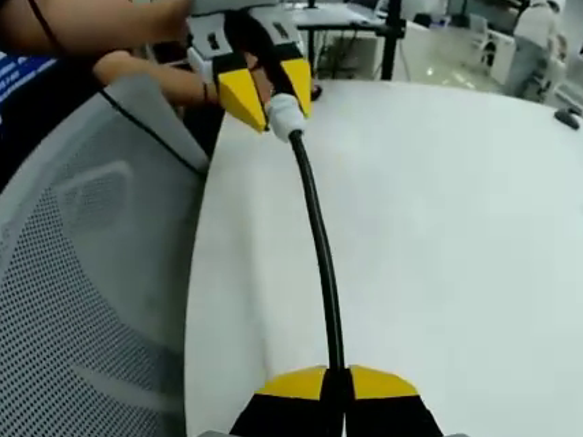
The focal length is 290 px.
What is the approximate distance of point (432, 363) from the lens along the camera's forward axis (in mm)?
190

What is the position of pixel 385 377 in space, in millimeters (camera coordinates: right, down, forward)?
(32, 56, 87)

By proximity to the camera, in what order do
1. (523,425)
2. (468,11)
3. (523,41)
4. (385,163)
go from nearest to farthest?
(523,425), (385,163), (523,41), (468,11)

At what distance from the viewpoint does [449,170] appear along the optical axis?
14.47 inches

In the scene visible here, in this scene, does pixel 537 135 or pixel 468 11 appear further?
pixel 468 11

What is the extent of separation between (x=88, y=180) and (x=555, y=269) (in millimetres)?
499

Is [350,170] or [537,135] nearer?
[350,170]

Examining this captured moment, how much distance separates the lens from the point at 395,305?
232mm

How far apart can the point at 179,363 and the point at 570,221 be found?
21.30 inches

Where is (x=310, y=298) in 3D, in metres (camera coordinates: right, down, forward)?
(0.016, 0.069, 0.242)

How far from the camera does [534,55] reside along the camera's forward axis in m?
2.03

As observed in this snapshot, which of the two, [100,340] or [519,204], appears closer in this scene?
[100,340]

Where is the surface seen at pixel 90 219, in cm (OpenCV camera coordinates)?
(-16.7, -0.1, 19.8)

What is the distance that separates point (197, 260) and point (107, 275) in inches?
3.81

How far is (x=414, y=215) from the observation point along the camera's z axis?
306mm

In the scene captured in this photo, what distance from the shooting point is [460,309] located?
22.1 centimetres

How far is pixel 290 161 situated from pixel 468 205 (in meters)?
0.24

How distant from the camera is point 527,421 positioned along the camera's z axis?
13.3 centimetres

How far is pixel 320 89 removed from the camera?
55.4 centimetres

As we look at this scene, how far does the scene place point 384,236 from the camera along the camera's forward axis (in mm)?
286

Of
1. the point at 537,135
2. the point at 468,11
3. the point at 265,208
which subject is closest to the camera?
the point at 265,208

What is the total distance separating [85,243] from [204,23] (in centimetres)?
19.4

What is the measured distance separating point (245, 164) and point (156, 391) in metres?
0.29
